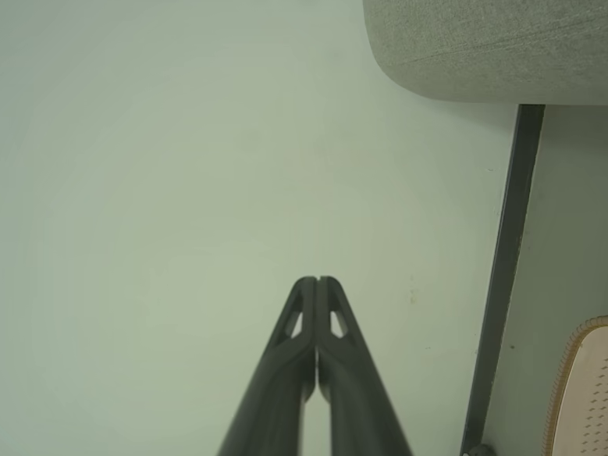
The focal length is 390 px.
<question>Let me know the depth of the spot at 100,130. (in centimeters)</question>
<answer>The camera is 55.8 cm from the spot at 100,130.</answer>
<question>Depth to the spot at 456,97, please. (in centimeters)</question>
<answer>That's 39.2 cm.</answer>
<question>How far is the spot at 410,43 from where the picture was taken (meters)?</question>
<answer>The spot at 410,43 sits about 0.359 m away.</answer>
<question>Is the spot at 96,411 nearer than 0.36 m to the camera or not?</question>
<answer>No</answer>
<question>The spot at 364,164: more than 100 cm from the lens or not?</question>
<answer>No</answer>
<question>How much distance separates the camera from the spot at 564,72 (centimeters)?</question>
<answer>About 21.4 cm from the camera.</answer>
